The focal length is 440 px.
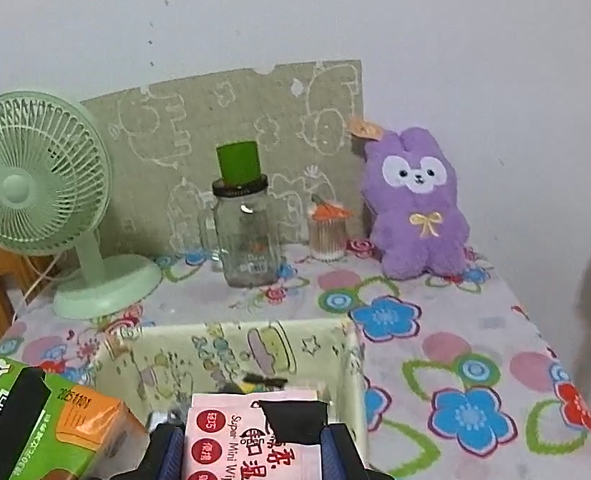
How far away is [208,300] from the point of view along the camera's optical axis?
56.4cm

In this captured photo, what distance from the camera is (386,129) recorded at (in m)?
0.650

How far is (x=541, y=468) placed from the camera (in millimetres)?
275

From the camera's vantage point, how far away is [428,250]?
1.832ft

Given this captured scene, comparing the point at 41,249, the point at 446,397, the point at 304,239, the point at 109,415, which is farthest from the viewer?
the point at 304,239

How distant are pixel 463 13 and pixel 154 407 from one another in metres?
0.668

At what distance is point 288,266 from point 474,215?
1.074ft

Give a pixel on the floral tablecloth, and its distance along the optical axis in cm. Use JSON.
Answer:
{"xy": [469, 408], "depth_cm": 34.8}

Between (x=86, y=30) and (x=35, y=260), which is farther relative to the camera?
(x=35, y=260)

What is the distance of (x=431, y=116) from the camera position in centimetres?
64.1

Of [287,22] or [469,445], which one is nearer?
[469,445]

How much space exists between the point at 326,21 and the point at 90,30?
351 millimetres

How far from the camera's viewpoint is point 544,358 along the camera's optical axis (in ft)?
1.307

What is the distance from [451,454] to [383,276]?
30.5 centimetres

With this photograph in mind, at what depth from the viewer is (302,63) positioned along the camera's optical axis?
61.4 centimetres

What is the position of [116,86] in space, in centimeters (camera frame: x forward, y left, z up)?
(61.6, 26.6, 24.9)

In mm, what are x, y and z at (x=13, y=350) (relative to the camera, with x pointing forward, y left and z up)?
(491, 377, -135)

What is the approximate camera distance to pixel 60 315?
1.855ft
